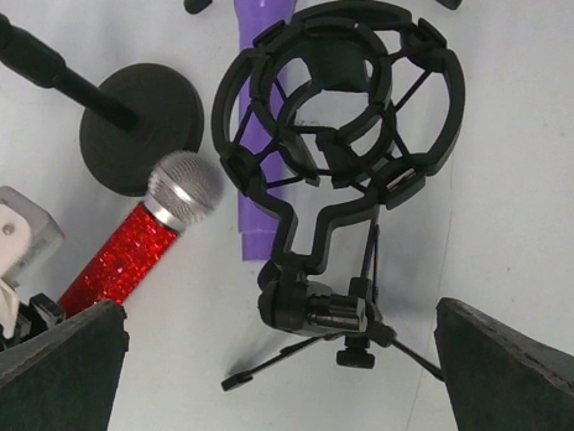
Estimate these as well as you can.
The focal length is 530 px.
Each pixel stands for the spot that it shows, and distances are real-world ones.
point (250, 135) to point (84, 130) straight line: 277 mm.
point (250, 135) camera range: 218 mm.
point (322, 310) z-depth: 172 mm.
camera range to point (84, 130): 446 mm.
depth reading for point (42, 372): 96 mm.
